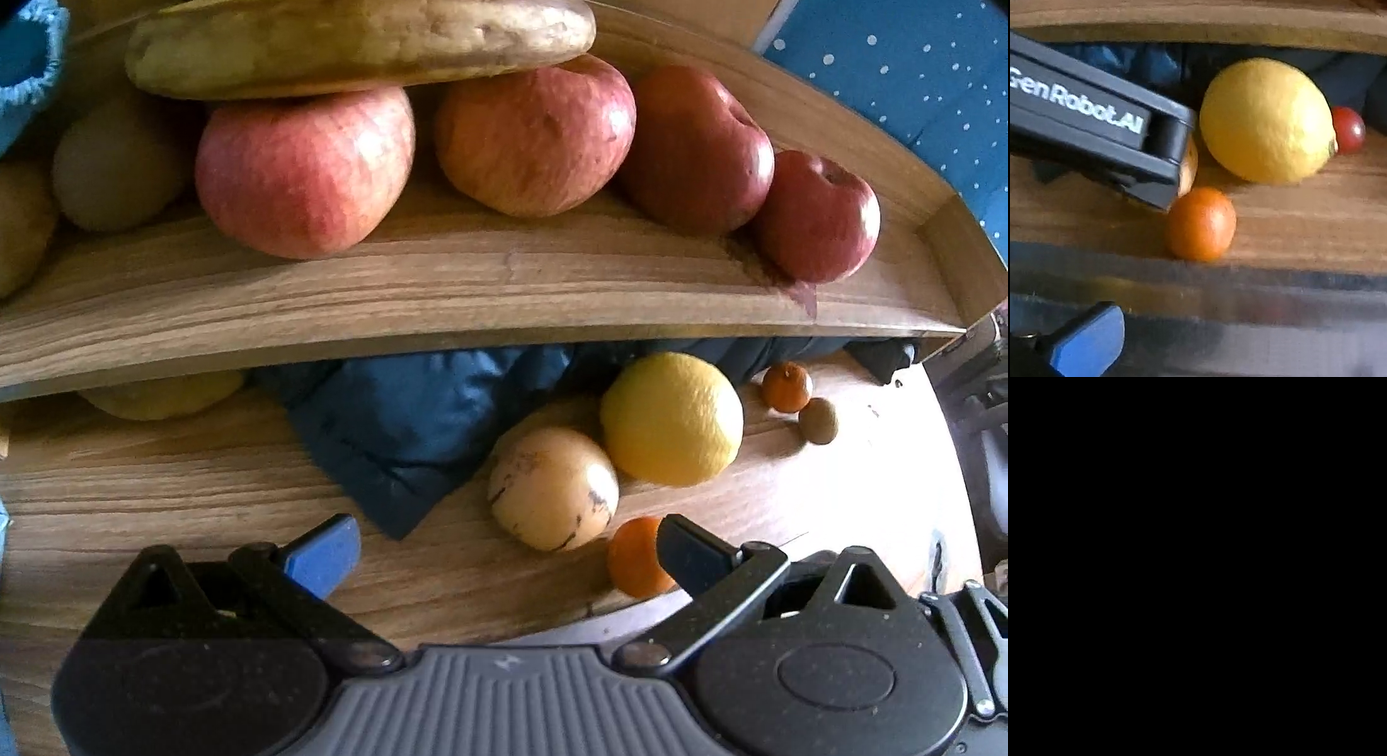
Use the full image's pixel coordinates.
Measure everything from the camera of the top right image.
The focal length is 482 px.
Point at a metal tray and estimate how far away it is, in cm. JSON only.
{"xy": [1196, 290], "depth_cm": 19.0}
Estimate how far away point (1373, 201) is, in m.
0.232
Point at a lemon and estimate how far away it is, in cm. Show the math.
Location: (1267, 120)
Endpoints: (1203, 139), (1328, 105)
Span in pixels = sqrt((1328 - 1203)**2 + (139 - 105)**2) = 130 px
Real span ~ 5.8 cm
Distance from the camera = focal length * real span / span in pixels = 482 * 5.8 / 130 = 21.5 cm
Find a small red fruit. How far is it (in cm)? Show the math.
Location: (1349, 130)
Endpoints: (1346, 107), (1353, 152)
Span in pixels = sqrt((1353 - 1346)**2 + (152 - 107)**2) = 46 px
Real span ~ 2.3 cm
Distance from the camera = focal length * real span / span in pixels = 482 * 2.3 / 46 = 24.1 cm
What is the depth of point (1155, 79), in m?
0.230
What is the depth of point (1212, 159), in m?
0.243
